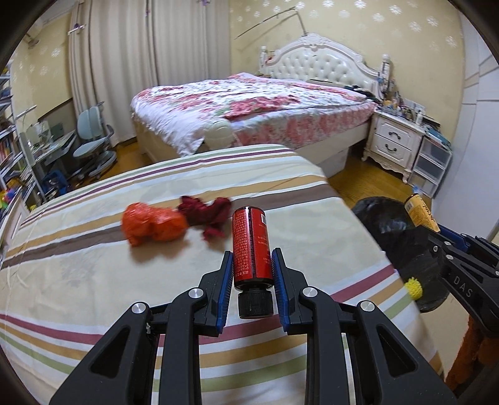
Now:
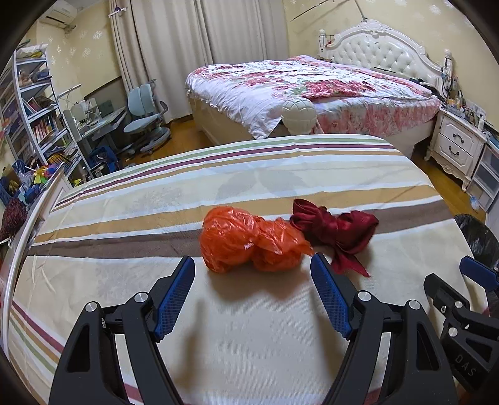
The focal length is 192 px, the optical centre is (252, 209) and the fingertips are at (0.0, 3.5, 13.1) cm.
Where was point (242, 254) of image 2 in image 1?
[143, 227]
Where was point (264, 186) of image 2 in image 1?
[171, 192]
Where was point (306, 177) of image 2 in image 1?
[201, 182]
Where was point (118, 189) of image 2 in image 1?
[73, 205]
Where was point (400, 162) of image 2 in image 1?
[289, 161]
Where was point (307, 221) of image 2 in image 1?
[186, 208]
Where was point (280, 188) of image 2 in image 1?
[181, 192]
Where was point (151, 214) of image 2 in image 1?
[97, 219]
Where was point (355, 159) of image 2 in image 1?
[246, 164]
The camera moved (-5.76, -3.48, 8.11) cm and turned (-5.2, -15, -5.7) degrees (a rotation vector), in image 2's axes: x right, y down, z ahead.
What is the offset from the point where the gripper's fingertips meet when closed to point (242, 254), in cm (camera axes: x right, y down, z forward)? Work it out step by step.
In image 1: (143, 227)
Lens distortion: noticeable, but triangulation still works here
With the camera's turn undone = (143, 227) rotated by (5.2, 15, 5.7) degrees = (202, 201)
Parallax in y = 201 − 254 = -53 px
Pixels from centre = 201 − 209 = -8 px
Depth = (focal length × move down − pixels from centre × move ahead) / parallax = (192 × (-3.48) − (-8) × 8.11) / (-53) = (-668.16 − (-64.88)) / (-53) = -603.28 / (-53) = 11.4 cm
Right of the camera = (x − centre x) × depth / focal length = (242 − 252) × 11.4 / 192 = -0.6 cm
Down from the camera = (y − centre y) × depth / focal length = (254 − 209) × 11.4 / 192 = 2.7 cm
From the fingertips = (right, down, depth) − fingertips = (-0.6, 2.7, 11.4) − (0.0, 3.5, 13.1) = (-0.6, -0.8, -1.7) cm
Would the fingertips close on that exact spot? maybe
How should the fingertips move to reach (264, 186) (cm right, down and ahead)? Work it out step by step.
In image 1: (171, 192)
Lens distortion: too large to triangulate
Estimated depth ≈ 20.5 cm
Right of the camera = (x − centre x) × depth / focal length = (264 − 252) × 20.5 / 192 = 1.3 cm
Down from the camera = (y − centre y) × depth / focal length = (186 − 209) × 20.5 / 192 = -2.5 cm
From the fingertips = (right, down, depth) − fingertips = (1.3, -2.5, 20.5) − (0.0, 3.5, 13.1) = (1.3, -6.0, 7.4) cm
Would the fingertips close on that exact spot? no
